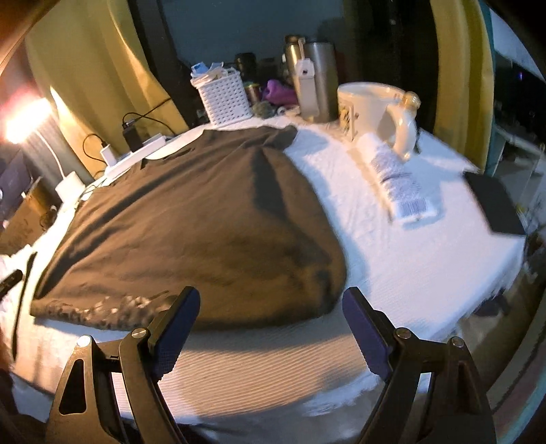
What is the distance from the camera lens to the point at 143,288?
6.84 inches

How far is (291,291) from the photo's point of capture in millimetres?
140

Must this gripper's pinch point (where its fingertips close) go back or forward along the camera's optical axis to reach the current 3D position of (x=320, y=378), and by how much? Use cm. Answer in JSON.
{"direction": "back", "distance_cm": 2.2}

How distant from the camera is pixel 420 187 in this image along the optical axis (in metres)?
0.169

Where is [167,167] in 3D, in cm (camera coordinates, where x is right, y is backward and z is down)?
(-18.5, -33.4, -12.1)

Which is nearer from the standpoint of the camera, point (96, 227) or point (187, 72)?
point (96, 227)

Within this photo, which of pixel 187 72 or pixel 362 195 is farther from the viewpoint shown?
pixel 187 72

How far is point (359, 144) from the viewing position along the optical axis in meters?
0.220

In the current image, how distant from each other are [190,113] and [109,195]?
0.975 feet

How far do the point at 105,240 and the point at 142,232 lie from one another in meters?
0.085

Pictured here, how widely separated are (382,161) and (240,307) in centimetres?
19.2

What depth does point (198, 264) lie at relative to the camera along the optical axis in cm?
17.8

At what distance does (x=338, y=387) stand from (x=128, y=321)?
17.5 centimetres

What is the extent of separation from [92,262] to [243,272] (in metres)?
0.231

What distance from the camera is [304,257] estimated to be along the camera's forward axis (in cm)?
15.9

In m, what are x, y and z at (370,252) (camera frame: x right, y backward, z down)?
(0.081, -0.157, 0.015)

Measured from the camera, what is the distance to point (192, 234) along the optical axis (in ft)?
0.658

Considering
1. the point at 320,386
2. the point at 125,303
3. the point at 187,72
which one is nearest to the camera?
the point at 320,386

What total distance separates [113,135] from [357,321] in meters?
0.656

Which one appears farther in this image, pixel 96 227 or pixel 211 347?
pixel 96 227

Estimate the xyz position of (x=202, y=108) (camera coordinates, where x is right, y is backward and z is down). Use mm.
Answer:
(-178, -463, -333)

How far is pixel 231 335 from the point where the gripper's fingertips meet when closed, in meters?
0.049

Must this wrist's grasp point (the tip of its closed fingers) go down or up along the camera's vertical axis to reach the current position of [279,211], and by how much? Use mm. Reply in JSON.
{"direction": "up", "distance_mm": 58}

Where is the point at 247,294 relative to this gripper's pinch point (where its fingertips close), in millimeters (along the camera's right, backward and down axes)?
(-18, -18, 7)

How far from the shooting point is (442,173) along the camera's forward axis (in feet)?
0.630

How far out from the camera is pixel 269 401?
10.4cm

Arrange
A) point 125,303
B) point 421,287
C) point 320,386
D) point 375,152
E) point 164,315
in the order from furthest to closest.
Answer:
point 375,152
point 125,303
point 421,287
point 320,386
point 164,315
